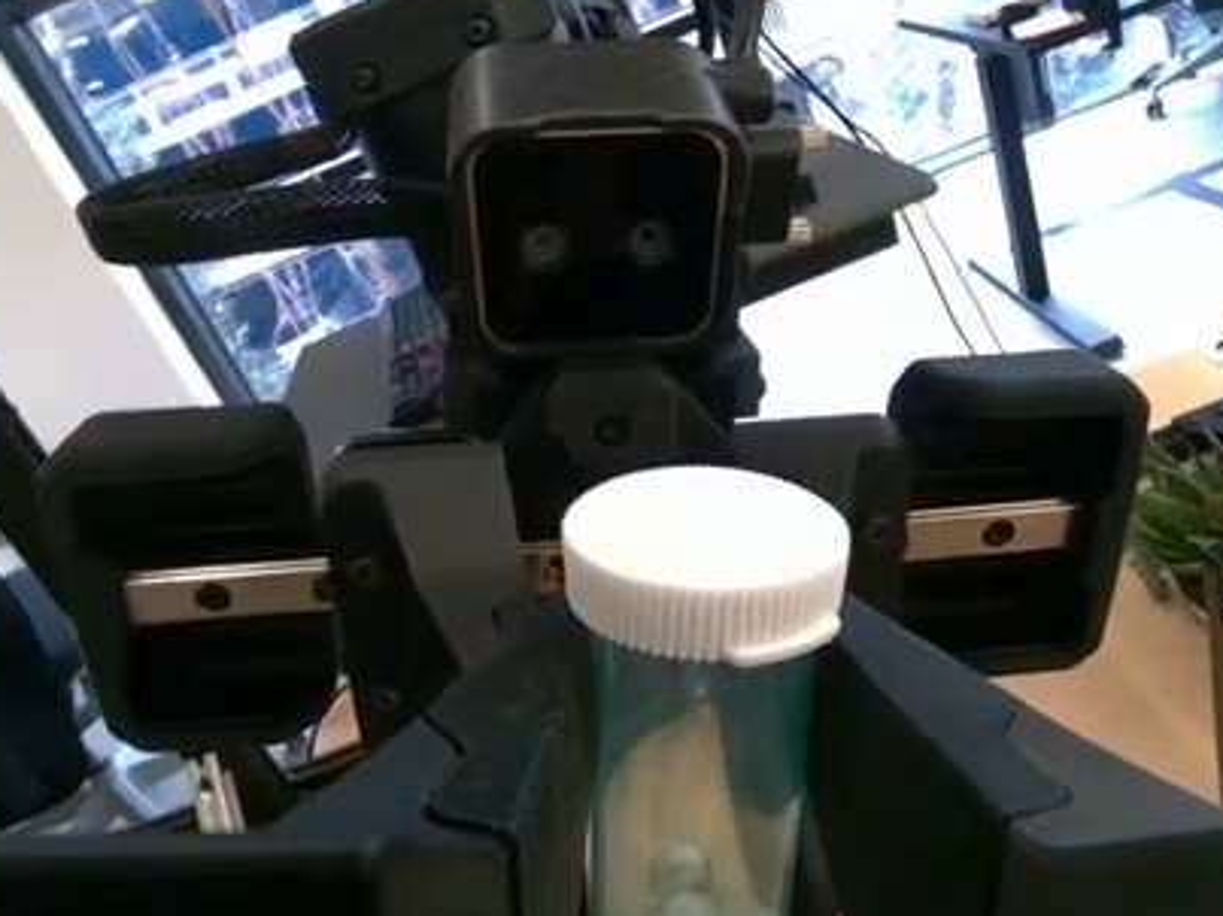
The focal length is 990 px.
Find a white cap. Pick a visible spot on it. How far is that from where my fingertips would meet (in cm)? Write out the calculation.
Where the fingertips would meet: pixel (706, 630), depth ≈ 10.9 cm
White cap: pixel (705, 550), depth ≈ 9.1 cm
Ahead = object depth − fingertip depth = 9.1 − 10.9 = -1.8 cm
Right of the fingertips ≈ -0.2 cm
Down from the fingertips ≈ -1.0 cm
Straight-line distance = √(ahead² + right² + down²) = √((-1.8)² + (-0.2)² + (-1.0)²) = 2.1 cm
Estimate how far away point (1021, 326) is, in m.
2.537
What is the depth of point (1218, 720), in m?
0.431
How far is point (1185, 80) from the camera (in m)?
3.447
